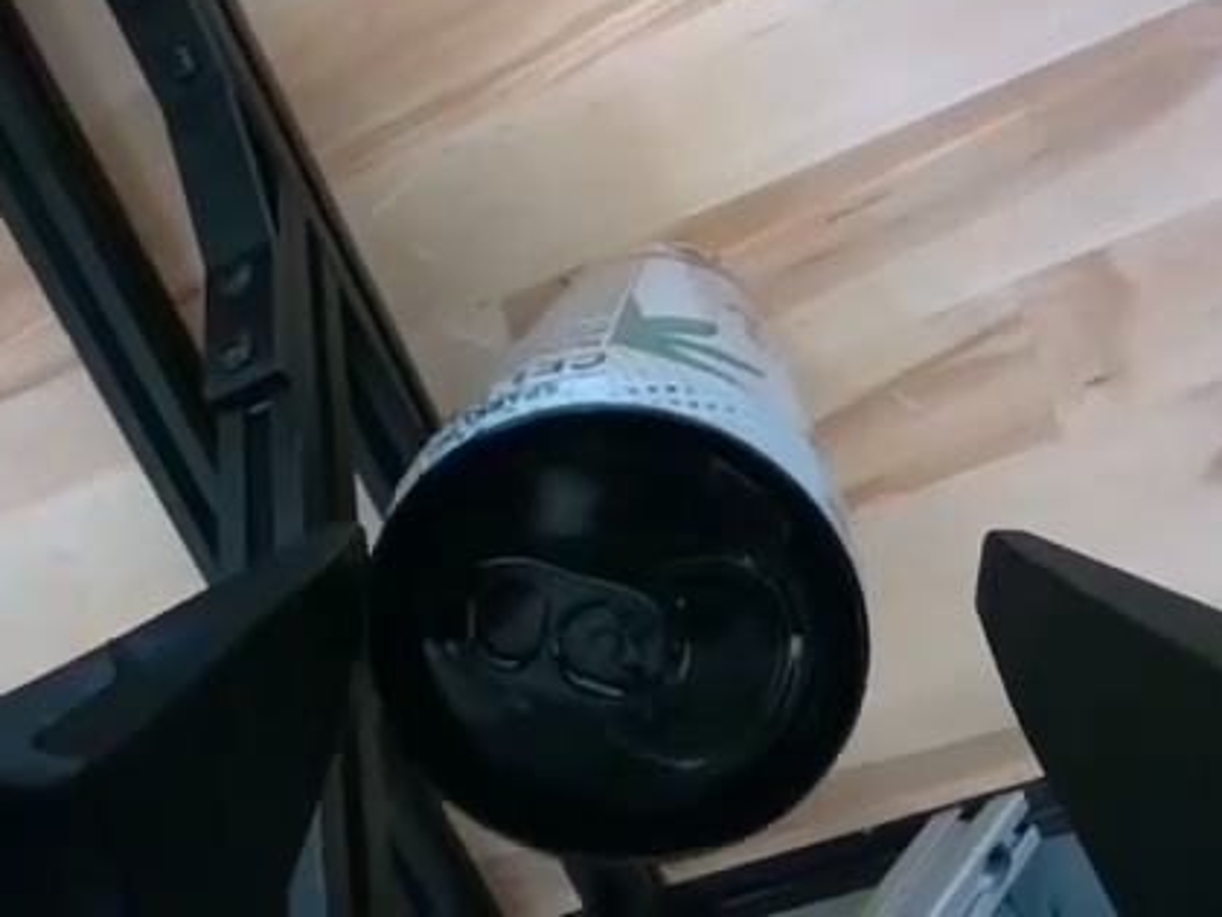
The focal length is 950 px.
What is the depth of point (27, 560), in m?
0.29
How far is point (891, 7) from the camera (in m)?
0.22
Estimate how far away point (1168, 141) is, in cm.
22.4
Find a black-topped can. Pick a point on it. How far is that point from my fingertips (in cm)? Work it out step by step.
Where the fingertips would meet: at (677, 566), depth ≈ 11.0 cm
Black-topped can: at (627, 609), depth ≈ 10.1 cm
Ahead = object depth − fingertip depth = 10.1 − 11.0 = -0.9 cm
Right of the fingertips ≈ -0.6 cm
Down from the fingertips ≈ 0.3 cm
Distance = √(ahead² + right² + down²) = √((-0.9)² + (-0.6)² + 0.3²) = 1.1 cm
